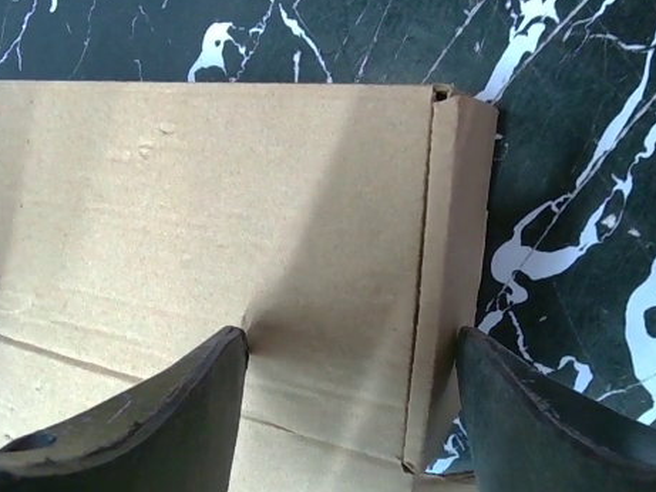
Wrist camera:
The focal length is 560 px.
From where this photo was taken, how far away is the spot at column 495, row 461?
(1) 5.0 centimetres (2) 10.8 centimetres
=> 2
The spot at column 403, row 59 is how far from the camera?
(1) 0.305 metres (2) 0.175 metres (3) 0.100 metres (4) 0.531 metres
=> 2
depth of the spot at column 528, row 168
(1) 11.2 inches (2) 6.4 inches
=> 2
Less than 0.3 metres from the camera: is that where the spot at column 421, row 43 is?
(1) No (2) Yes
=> 2
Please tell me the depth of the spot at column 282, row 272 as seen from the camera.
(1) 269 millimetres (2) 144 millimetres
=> 2
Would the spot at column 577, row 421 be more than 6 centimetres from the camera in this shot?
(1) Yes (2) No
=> 1
